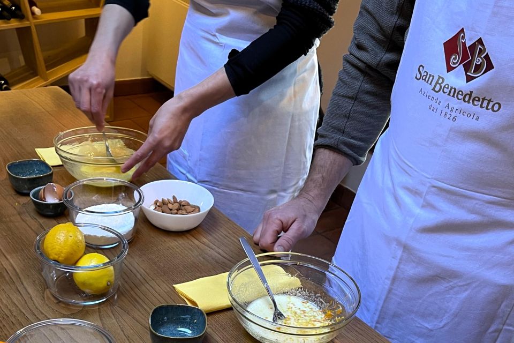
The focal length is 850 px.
From this vantage point, how far off is the glass bowl of lemons at <81, 262>? [meters]
about 1.30 m
Does the metal spoon at <261, 276> appear closer to the camera than the glass bowl with batter at <94, 153> in this picture?
yes
Tell me how far into the scene the folded napkin at <243, 283> sits, measured from the camera. [meters]
about 1.34 m
Tell me the distance from the camera to the spot at pixel <211, 25>. [meters]
about 1.81 m
Distance, the glass bowl with batter at <94, 153> to the glass bowl of lemons at <81, 262>? [meters]
about 0.42 m
